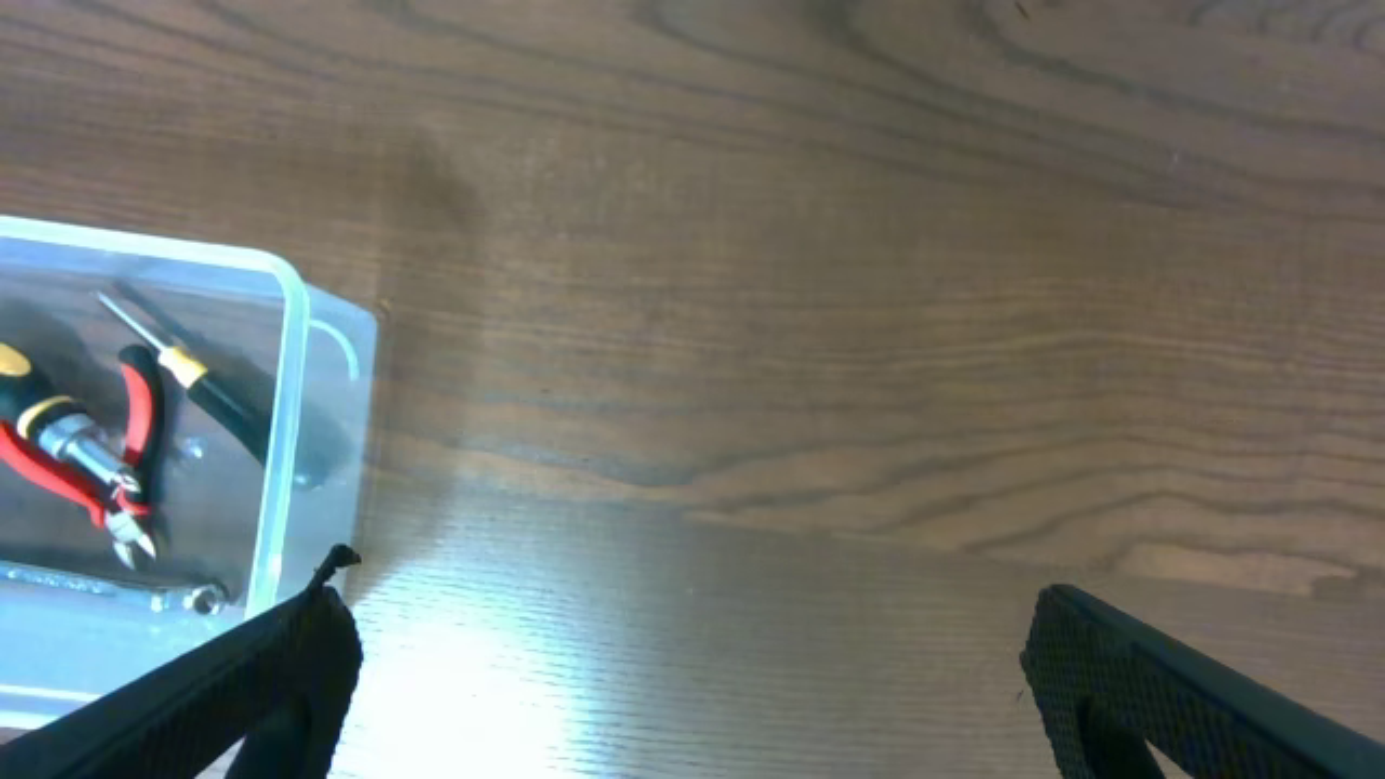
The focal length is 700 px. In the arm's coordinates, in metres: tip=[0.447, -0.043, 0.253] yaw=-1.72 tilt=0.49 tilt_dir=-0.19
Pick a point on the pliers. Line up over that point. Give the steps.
Pliers: at (117, 509)
Where the gripper would land: (678, 486)
Gap right in the image ≈ -0.273 m
Gap up in the image ≈ -0.012 m
Image right, in the arm's axes = (cos(yaw), sin(yaw)) = (cos(-1.72), sin(-1.72)) = (-0.149, -0.989)
Image up, in the arm's axes = (-sin(yaw), cos(yaw)) = (0.989, -0.149)
Move = gap right × image right + gap up × image up = -0.273 × (-0.149, -0.989) + (-0.012) × (0.989, -0.149) = (0.029, 0.272) m
Goal = tip + move = (0.447, -0.043) + (0.029, 0.272) = (0.476, 0.229) m
Length of the move = √(0.029² + 0.272²) = 0.274 m
Already lined up (within 0.02 m)? 0.274 ≥ 0.02, so no
